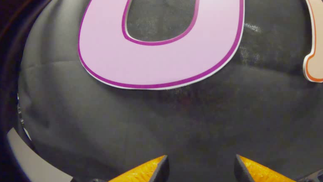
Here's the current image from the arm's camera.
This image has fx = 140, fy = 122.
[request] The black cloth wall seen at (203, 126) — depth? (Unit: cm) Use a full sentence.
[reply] The range from the camera to the black cloth wall seen at (203, 126) is 19.9cm.
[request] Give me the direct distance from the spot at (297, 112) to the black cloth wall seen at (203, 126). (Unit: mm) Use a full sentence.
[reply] The spot at (297, 112) and the black cloth wall seen at (203, 126) sit about 194mm from each other.
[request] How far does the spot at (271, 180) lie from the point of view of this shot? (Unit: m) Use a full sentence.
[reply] The distance from the camera to the spot at (271, 180) is 0.056m.
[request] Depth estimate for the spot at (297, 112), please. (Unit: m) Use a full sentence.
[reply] Seen from the camera, the spot at (297, 112) lies at a depth of 0.161m.
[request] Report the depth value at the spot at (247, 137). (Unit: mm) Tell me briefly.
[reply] The spot at (247, 137) is at a depth of 191mm.
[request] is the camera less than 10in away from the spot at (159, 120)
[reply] yes
